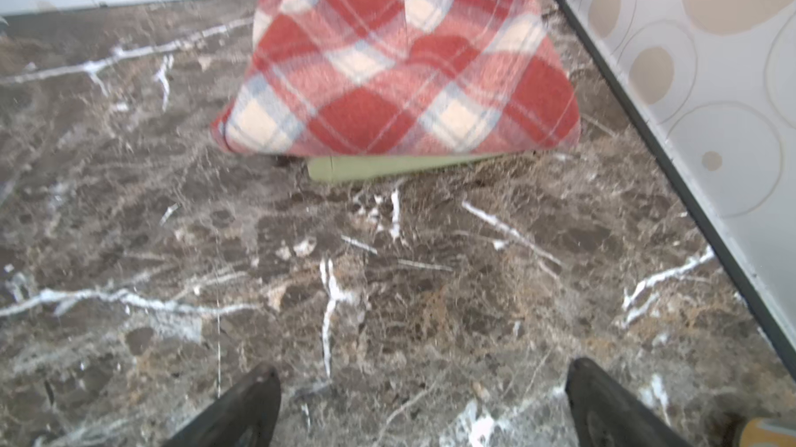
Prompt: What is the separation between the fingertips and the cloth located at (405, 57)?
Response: Around 21.1 centimeters, I'd say.

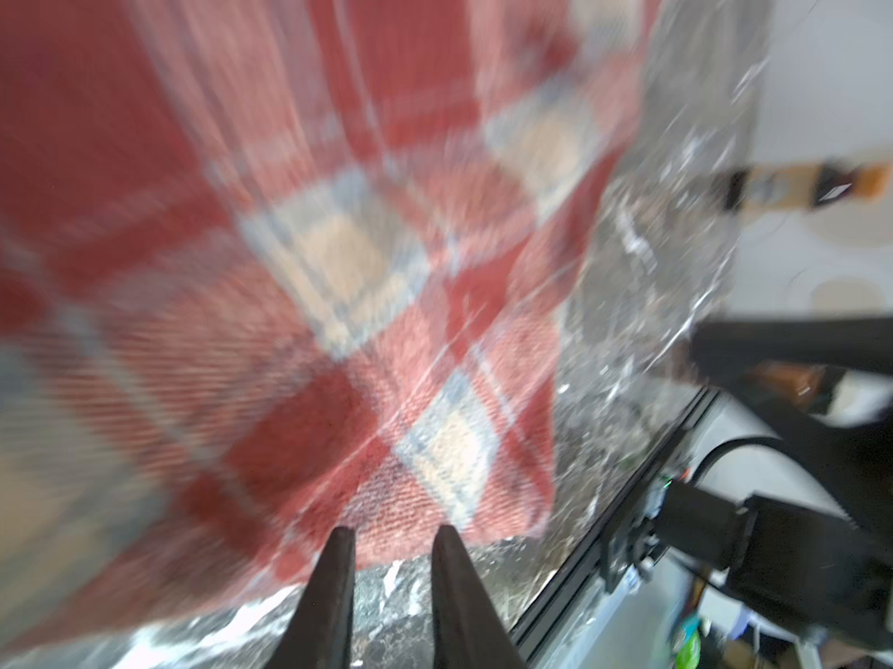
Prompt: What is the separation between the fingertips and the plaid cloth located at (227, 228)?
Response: Around 8.3 centimeters, I'd say.

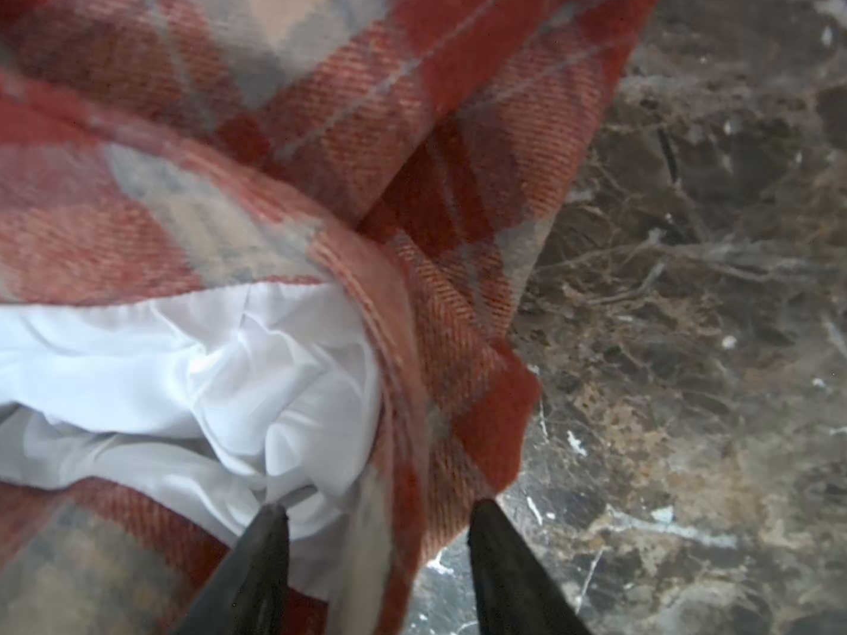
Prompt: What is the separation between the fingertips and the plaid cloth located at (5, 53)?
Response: Around 13.6 centimeters, I'd say.

